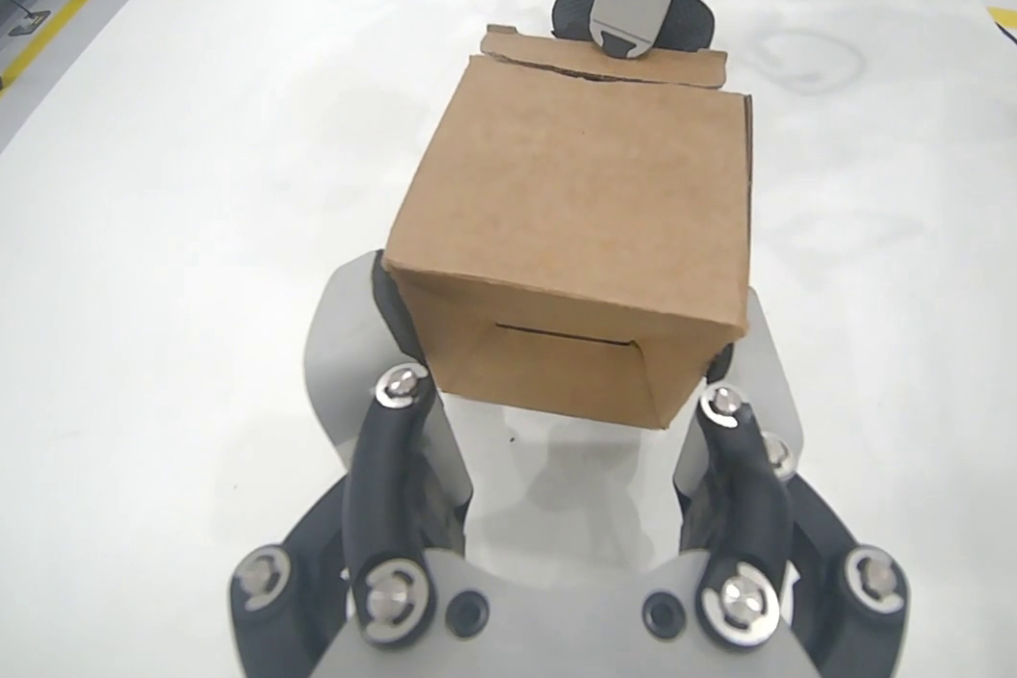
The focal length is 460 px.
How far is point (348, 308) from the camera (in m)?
0.095
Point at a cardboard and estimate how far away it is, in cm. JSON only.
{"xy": [567, 255], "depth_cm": 9.3}
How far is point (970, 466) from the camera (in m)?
0.157
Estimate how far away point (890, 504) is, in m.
0.152
